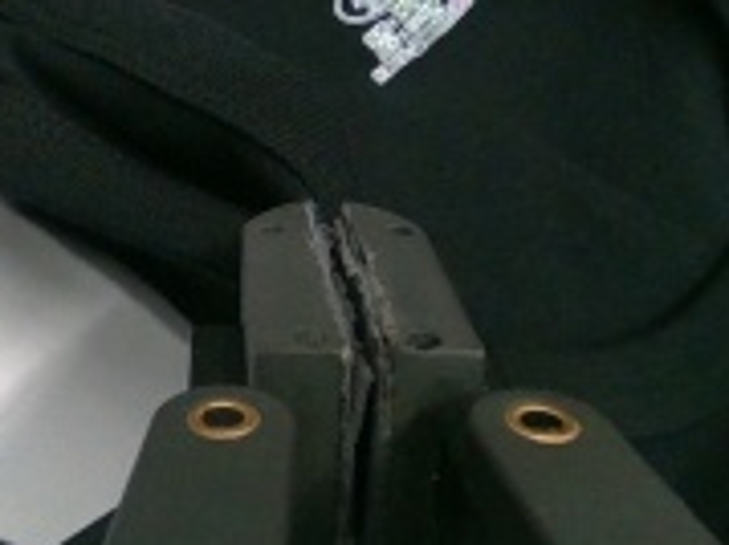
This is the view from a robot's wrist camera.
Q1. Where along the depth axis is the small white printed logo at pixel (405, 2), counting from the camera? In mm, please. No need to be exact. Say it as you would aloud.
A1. one hundred ninety-three millimetres

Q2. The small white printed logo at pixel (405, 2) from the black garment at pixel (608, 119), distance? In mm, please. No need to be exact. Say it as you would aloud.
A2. fifty millimetres

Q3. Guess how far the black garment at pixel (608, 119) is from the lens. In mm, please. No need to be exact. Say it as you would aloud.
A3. one hundred ninety-four millimetres

